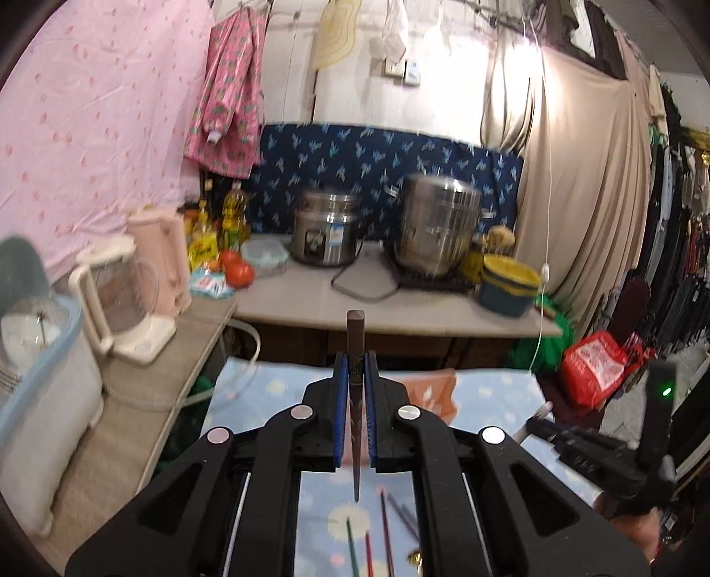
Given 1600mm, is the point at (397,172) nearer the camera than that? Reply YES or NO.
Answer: YES
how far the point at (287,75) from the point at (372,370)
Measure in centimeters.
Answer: approximately 132.6cm
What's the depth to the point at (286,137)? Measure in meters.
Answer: approximately 0.981m
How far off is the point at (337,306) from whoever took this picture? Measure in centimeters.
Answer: approximately 75.4cm
